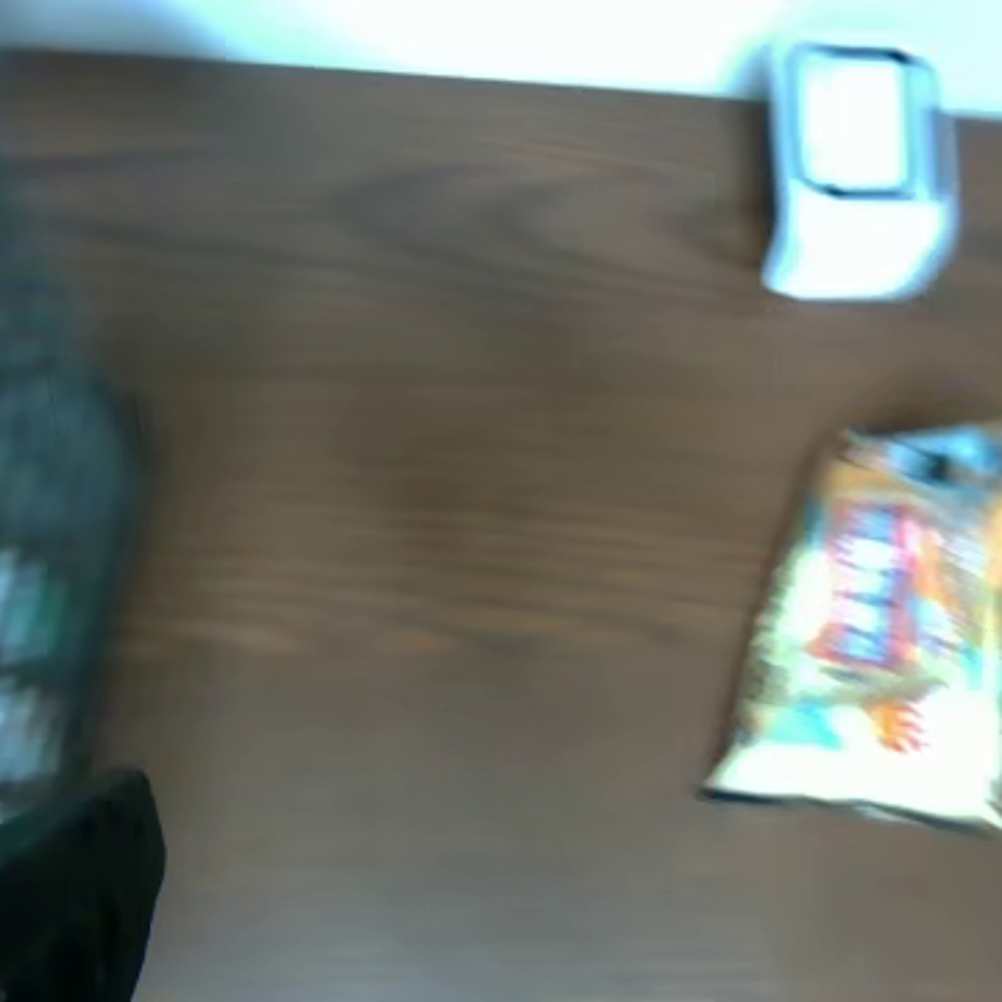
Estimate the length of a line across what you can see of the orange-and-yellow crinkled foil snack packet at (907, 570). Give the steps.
True size ≈ 19.2 cm
Endpoints: (860, 804), (937, 428)
Apparent size = √((937 - 860)² + (804 - 428)²) = 384 px
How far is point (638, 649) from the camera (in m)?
0.450
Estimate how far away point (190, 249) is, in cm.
48.8
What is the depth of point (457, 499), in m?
0.463
